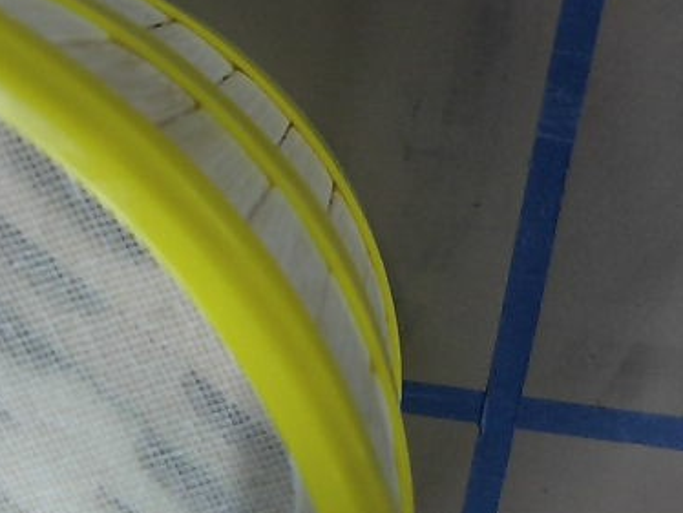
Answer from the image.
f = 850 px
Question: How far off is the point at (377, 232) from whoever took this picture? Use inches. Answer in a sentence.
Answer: It's roughly 8.9 inches from the lens.

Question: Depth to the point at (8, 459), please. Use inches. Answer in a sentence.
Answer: I'd estimate 6.4 inches.

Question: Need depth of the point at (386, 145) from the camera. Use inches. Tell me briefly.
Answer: About 8.6 inches from the camera.

